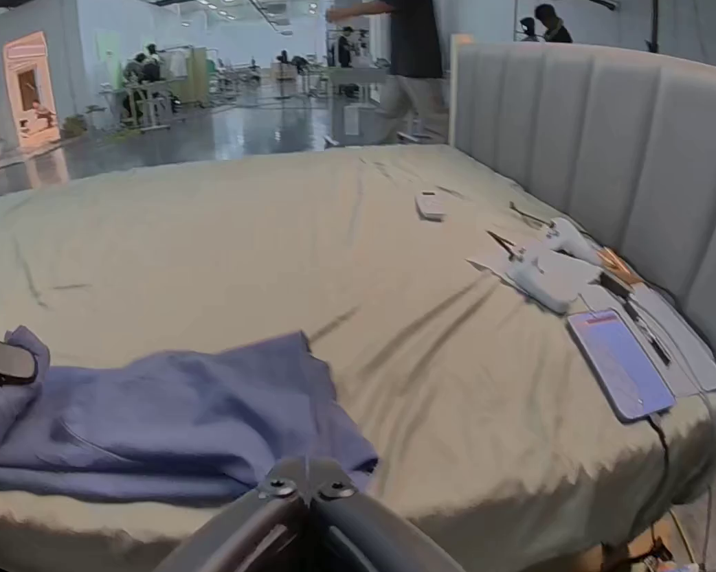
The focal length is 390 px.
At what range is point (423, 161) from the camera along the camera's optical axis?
106.3cm

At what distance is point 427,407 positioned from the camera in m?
0.34

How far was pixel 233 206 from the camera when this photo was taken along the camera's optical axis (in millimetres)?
759

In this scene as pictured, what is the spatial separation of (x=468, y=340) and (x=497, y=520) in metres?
0.20

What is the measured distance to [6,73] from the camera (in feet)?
14.45

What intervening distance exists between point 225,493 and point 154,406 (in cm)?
10.6

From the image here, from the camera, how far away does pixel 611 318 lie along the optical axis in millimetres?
436

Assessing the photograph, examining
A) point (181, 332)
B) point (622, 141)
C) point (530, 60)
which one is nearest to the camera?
point (181, 332)

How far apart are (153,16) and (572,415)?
848.6 centimetres

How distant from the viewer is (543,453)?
0.968 feet

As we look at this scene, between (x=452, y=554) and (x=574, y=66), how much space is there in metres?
0.80

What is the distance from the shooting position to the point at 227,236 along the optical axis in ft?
2.08

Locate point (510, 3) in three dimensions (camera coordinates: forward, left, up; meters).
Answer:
(2.133, -1.122, 1.943)

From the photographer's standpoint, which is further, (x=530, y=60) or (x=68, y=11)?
(x=68, y=11)

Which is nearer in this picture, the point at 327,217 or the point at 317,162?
the point at 327,217

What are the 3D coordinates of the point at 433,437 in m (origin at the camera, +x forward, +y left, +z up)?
(0.313, -0.067, -0.128)

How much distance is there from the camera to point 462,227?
0.68 m

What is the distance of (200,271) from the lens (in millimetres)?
533

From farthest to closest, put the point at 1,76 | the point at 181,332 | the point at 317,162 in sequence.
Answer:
the point at 1,76 → the point at 317,162 → the point at 181,332

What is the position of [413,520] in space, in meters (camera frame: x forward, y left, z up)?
(0.253, -0.045, -0.172)

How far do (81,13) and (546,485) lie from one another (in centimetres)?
804.5

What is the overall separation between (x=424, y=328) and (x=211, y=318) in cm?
25.0

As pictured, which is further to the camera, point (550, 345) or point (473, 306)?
point (473, 306)
